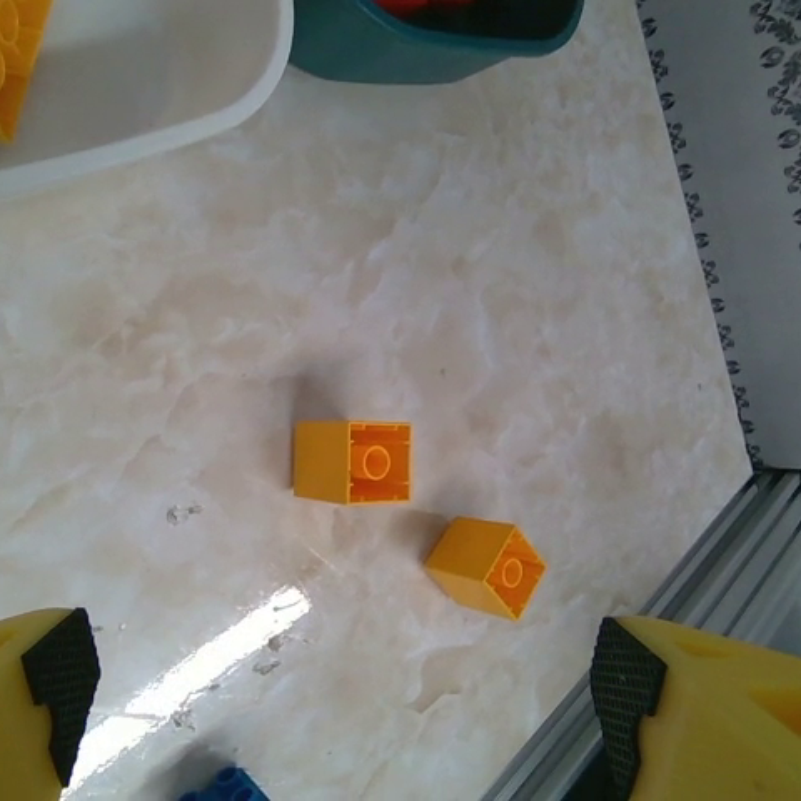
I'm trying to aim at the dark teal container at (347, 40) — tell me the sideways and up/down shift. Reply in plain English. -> 0.1 cm to the right and 8.8 cm up.
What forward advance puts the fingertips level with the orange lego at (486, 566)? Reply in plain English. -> 16.0 cm from the fingertips.
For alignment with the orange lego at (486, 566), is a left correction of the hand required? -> No
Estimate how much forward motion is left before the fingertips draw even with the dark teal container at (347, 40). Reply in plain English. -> It's 22.5 cm.
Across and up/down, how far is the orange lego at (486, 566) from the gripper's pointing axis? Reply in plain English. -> It's 6.3 cm to the right and 11.8 cm down.
